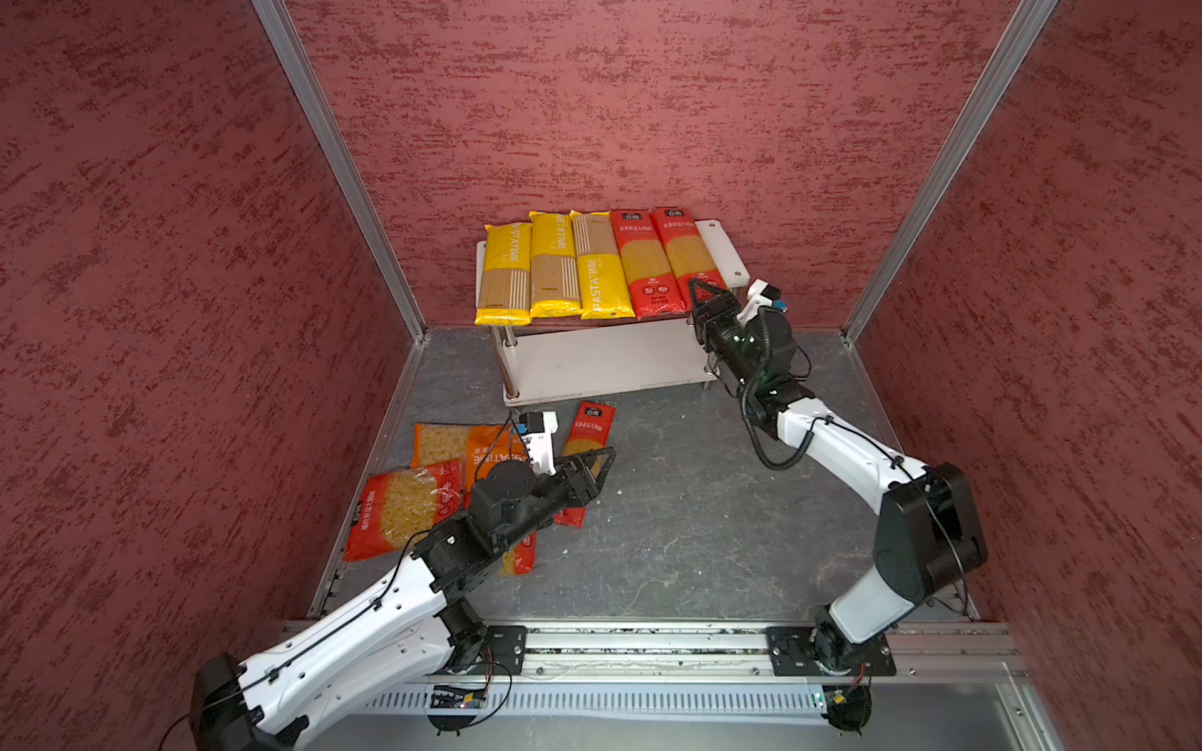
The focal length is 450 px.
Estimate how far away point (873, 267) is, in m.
1.114
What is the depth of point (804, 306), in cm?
120.0
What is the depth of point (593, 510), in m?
0.912
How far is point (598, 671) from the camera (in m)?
0.744
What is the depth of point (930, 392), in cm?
97.3
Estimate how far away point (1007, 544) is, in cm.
77.8
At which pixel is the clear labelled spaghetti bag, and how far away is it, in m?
(653, 286), 0.783 m
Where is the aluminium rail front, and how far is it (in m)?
(553, 652), 0.767 m
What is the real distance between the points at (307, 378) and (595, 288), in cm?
54.8
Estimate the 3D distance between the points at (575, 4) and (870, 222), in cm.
74.7
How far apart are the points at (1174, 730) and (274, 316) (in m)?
1.361
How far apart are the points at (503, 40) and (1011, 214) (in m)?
0.904
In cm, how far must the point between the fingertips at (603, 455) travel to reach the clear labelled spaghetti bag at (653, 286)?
30.0
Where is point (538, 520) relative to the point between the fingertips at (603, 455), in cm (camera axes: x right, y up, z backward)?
-8.4, -6.6, 11.0
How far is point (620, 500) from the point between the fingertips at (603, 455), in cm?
25.7
